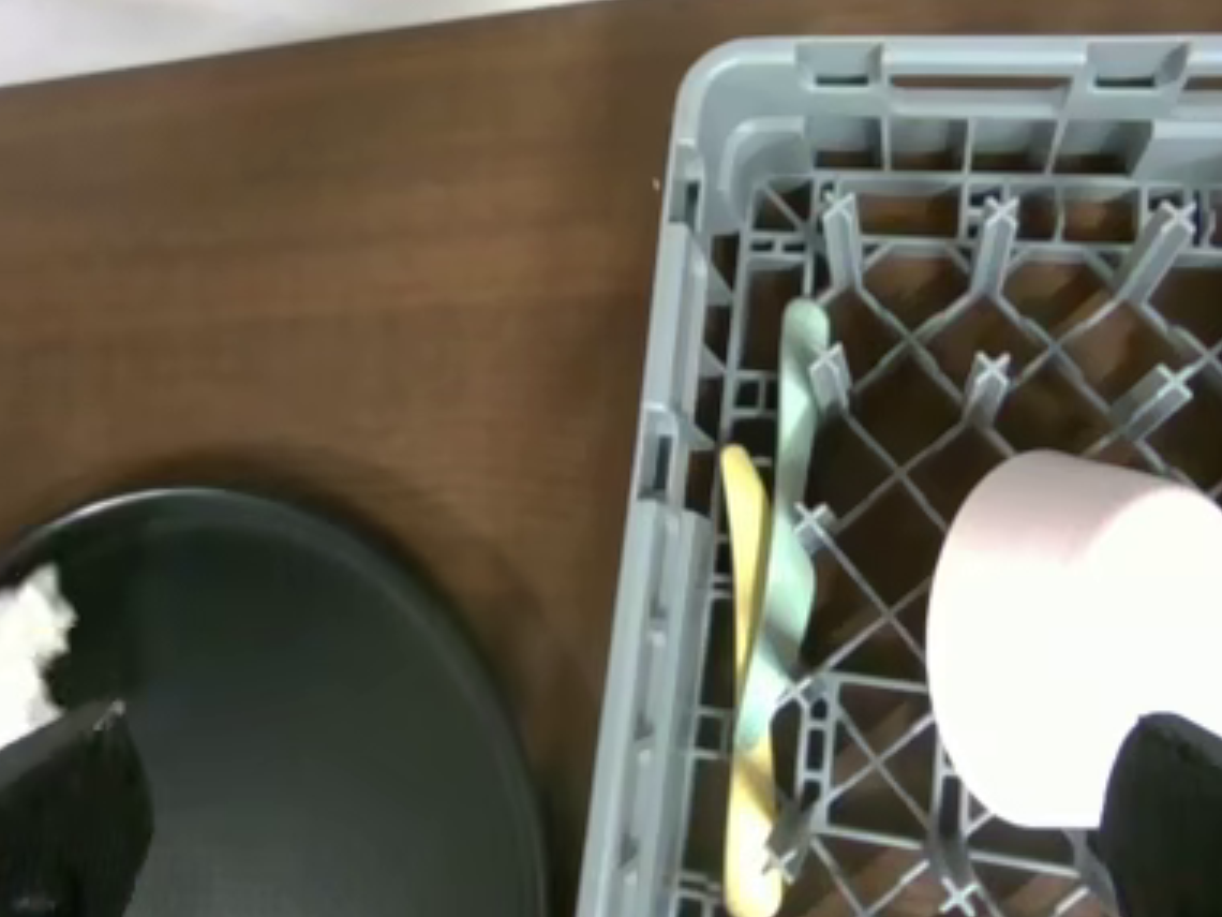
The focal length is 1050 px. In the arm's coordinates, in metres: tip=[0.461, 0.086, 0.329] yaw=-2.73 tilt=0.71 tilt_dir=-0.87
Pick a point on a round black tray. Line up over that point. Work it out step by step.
Round black tray: pixel (348, 844)
Where the gripper would land: (830, 673)
Offset right in the picture ~ -0.208 m
Offset up in the picture ~ -0.074 m
Picture right, in the arm's axes = (cos(yaw), sin(yaw)) = (cos(-2.73), sin(-2.73)) = (-0.916, -0.400)
Picture up, in the arm's axes = (-sin(yaw), cos(yaw)) = (0.400, -0.916)
Move = offset right * picture right + offset up * picture up = -0.208 * (-0.916, -0.400) + (-0.074) * (0.400, -0.916) = (0.161, 0.151) m
Target = tip + move = (0.461, 0.086) + (0.161, 0.151) = (0.622, 0.237) m
Distance to move = sqrt(0.161**2 + 0.151**2) = 0.221 m
Already lined up (within 0.02 m)? 0.221 >= 0.02, so no
